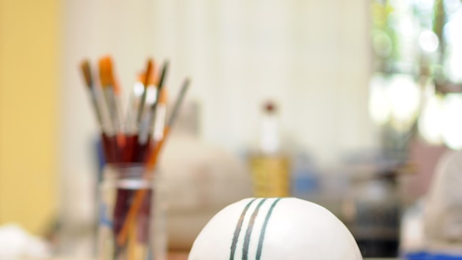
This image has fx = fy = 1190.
The photo places the paintbrush @ (151, 167) at a depth of 138 centimetres.
To grasp the paintbrush @ (151, 167), the gripper must open about 1 centimetre.
Relative to the camera, the glass jar of brushes sits at a depth of 135 centimetres.
